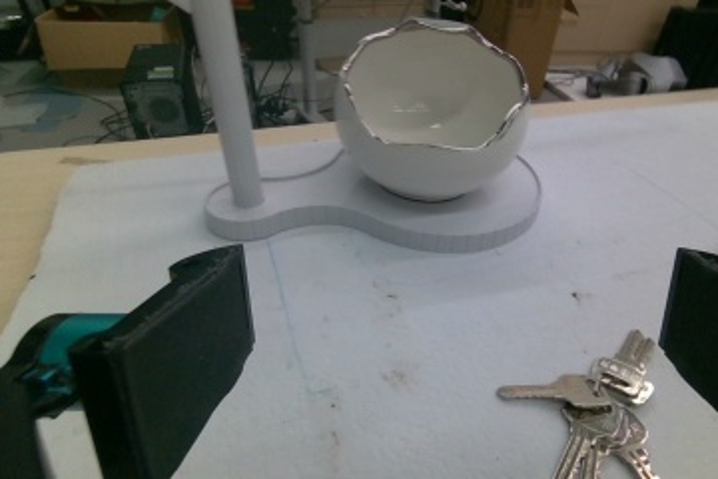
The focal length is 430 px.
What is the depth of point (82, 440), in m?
0.17
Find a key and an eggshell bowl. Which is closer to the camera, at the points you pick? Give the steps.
Key: pixel (569, 390), depth ≈ 21.0 cm
Eggshell bowl: pixel (431, 102), depth ≈ 34.8 cm
Comparison: 21.0 < 34.8
Closer: key
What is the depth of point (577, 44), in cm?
302.7
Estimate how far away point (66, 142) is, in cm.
165.0
